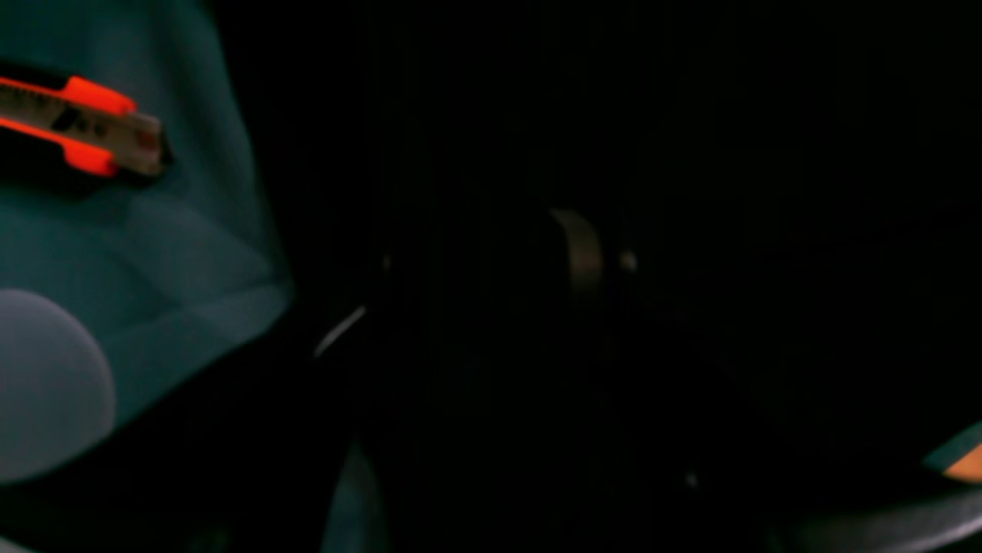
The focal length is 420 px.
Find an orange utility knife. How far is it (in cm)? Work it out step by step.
Location: (59, 108)
Endpoints: (65, 159), (96, 83)
Span in the image = sqrt((96 - 65)**2 + (159 - 83)**2) = 82 px
True span ~ 2.9 cm
Depth = focal length * true span / span in the image = 420 * 2.9 / 82 = 14.9 cm
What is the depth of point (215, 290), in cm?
15.7
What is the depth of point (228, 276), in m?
0.158
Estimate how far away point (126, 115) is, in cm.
14.7
